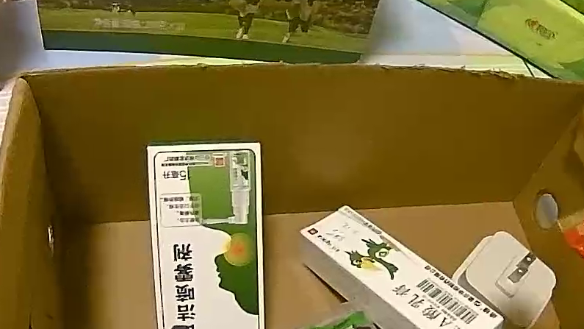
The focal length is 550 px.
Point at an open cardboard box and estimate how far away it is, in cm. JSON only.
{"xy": [18, 208], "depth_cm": 20.6}
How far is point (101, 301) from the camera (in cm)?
30.5
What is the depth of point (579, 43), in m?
0.452
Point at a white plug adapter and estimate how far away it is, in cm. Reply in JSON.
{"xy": [506, 274], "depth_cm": 31.9}
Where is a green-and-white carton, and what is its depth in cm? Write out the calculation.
Location: (209, 252)
Endpoints: (152, 255), (262, 252)
Apparent size = √((262 - 152)² + (255 - 252)²) = 110 px
True size ≈ 5.4 cm
Depth = focal length × true size / apparent size = 550 × 5.4 / 110 = 27.0 cm
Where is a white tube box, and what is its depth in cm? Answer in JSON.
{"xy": [400, 286], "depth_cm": 28.3}
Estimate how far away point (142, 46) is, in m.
0.420
